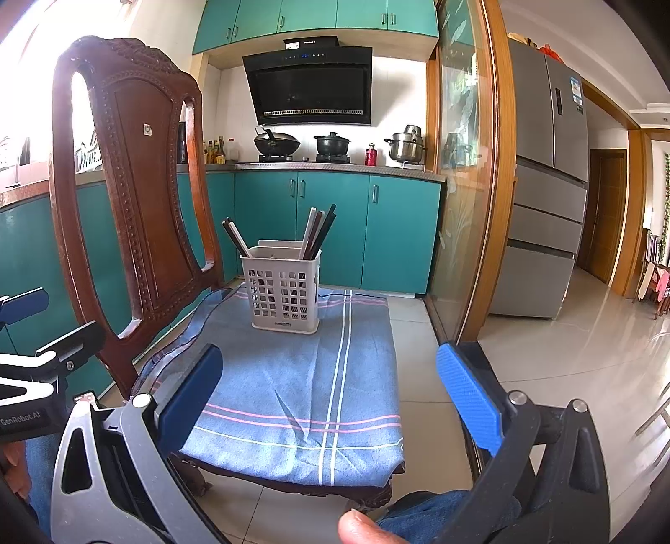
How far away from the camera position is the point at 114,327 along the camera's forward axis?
27.62 inches

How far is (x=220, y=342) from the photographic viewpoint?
44.6cm

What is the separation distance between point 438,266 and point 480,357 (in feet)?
1.95

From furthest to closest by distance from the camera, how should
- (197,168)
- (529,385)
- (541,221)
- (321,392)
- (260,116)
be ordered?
(260,116) > (541,221) > (529,385) > (197,168) > (321,392)

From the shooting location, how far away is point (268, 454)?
0.802 ft

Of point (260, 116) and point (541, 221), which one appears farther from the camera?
point (260, 116)

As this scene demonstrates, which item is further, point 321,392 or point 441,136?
point 441,136

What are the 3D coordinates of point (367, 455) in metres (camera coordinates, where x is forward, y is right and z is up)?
(0.238, 0.040, -0.210)

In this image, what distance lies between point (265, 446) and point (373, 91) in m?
2.17

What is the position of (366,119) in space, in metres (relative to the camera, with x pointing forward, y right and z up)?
(1.653, 0.258, 1.135)

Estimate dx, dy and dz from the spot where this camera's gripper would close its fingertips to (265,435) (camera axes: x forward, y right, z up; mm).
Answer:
(143, -85, -171)

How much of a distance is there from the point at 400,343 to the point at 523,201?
108.3 centimetres

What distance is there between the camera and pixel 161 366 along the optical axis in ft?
1.14

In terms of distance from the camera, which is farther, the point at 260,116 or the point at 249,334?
the point at 260,116

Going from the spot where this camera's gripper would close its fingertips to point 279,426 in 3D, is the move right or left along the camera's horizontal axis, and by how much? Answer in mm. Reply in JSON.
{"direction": "left", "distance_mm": 69}

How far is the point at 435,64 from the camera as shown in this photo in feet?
4.42

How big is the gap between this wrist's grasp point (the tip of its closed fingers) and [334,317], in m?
0.42

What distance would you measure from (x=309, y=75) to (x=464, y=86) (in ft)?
3.42

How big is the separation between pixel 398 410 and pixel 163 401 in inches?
12.30

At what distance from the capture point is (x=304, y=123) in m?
1.73

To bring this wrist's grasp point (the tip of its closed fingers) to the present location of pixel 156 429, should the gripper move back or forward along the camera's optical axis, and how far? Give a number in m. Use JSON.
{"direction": "back", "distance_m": 0.075}

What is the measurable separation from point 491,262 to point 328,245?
3.103 feet

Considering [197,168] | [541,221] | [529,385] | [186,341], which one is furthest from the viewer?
[541,221]

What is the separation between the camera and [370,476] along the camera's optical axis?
0.22m

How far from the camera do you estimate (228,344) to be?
1.466 ft

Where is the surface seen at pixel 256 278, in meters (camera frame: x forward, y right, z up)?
(0.469, -0.140, -0.012)

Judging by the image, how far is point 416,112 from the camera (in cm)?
164.6
